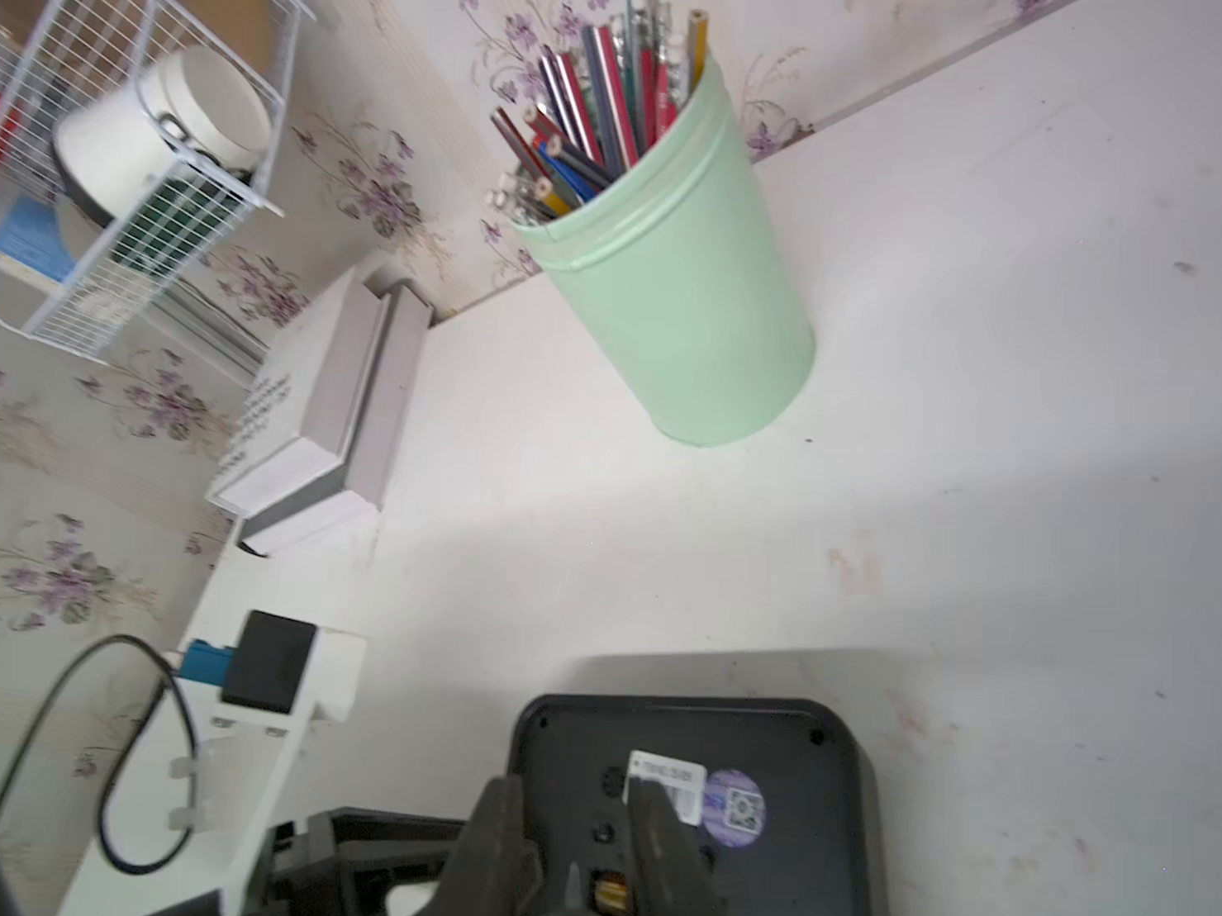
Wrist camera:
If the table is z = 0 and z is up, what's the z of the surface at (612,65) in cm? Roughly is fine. It's 16 centimeters up.
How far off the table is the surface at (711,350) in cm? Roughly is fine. It's 7 centimeters up.
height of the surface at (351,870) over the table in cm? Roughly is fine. It's 12 centimeters up.
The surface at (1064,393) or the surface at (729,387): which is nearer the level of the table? It's the surface at (1064,393).
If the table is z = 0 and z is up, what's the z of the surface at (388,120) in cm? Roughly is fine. It's 16 centimeters up.
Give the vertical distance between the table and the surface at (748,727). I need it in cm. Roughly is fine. It's 4 centimeters up.
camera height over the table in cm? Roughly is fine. The camera is at 26 centimeters.
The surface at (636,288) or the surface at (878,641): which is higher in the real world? It's the surface at (636,288).
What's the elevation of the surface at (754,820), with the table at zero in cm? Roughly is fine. Its height is 4 centimeters.
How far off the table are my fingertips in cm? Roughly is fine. The tips are 17 centimeters up.
